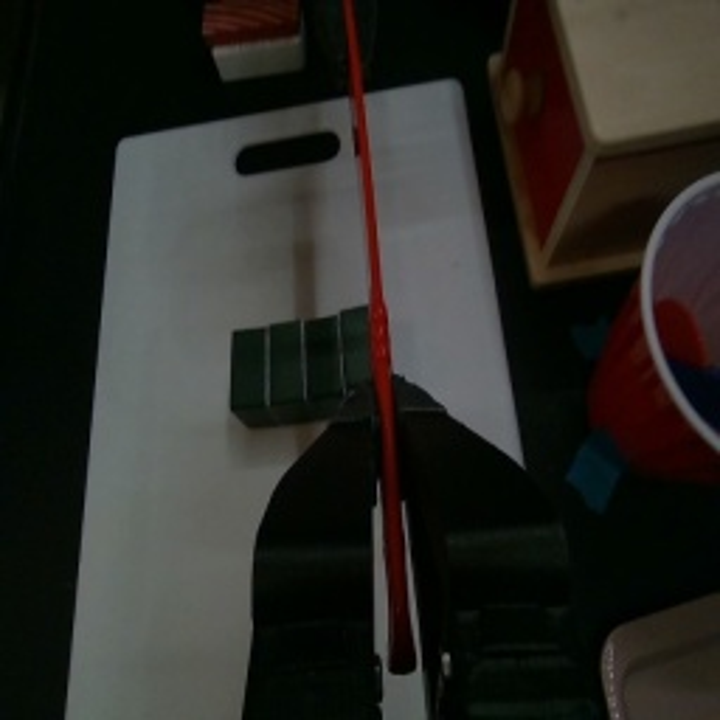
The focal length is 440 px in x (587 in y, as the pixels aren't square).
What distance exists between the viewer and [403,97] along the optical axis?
0.343 meters

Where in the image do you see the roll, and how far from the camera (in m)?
[288,367], 0.264 m

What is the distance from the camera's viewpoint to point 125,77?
379 mm

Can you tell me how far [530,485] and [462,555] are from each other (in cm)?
2.0

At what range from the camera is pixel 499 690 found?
0.211ft

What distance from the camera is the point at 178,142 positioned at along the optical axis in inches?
13.51

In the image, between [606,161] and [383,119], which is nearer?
[606,161]

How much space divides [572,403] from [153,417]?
267 mm

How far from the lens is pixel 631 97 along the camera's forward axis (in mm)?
216

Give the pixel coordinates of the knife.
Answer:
(381, 333)

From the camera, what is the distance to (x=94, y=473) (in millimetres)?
277

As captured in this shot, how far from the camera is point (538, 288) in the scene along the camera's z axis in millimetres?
296

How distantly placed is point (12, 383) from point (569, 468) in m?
0.376

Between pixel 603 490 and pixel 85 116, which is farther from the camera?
pixel 85 116

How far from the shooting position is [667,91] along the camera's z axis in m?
0.215

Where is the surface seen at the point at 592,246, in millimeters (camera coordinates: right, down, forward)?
(147, -55, 281)

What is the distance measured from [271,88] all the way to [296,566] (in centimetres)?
35.8

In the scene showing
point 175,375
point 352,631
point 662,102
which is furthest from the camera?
point 175,375

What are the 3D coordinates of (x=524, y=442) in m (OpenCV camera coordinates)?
(0.100, 0.038, 0.270)
